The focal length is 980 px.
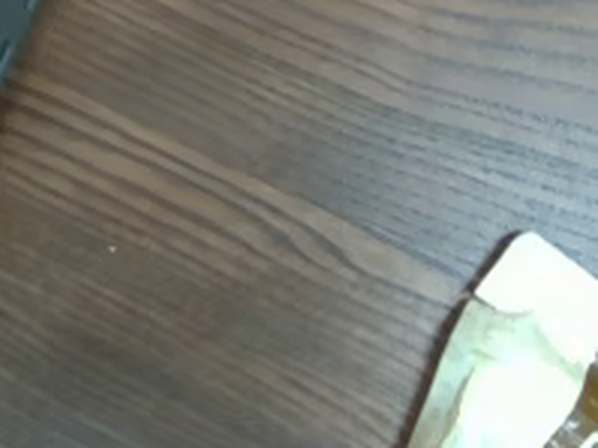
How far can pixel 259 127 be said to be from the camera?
1.083 feet

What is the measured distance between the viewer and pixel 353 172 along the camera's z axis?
1.083 ft

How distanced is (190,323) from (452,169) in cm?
10.2

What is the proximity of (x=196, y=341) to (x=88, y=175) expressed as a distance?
67 millimetres

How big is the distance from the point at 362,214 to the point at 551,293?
6.7 cm

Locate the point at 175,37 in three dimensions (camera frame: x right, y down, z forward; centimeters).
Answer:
(-4.3, -6.4, 33.0)

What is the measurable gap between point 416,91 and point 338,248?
0.059 metres

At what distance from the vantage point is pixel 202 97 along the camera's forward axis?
0.330 m

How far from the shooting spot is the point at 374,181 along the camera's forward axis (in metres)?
0.330

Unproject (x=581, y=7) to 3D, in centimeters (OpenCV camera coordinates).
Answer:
(9.4, -7.3, 32.9)

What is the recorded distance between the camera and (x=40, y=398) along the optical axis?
33.1 centimetres

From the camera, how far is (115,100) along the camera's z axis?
0.330m

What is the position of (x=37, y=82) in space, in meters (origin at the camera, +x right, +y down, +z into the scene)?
(-0.090, -0.049, 0.331)

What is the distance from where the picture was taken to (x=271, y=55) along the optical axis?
1.083 ft

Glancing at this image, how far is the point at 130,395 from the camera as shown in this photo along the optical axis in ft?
1.085

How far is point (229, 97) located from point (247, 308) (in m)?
0.071

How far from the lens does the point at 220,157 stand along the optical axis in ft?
1.084

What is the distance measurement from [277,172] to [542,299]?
9.6 cm
